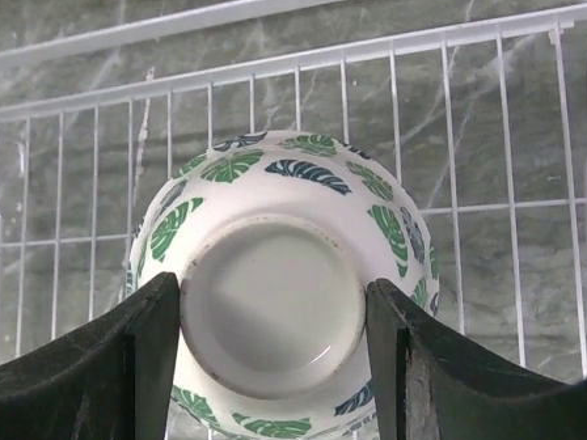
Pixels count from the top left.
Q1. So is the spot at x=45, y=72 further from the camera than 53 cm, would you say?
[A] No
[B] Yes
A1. A

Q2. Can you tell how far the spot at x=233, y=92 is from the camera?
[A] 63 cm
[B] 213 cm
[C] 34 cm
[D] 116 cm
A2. C

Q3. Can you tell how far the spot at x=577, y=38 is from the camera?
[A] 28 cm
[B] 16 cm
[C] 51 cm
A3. A

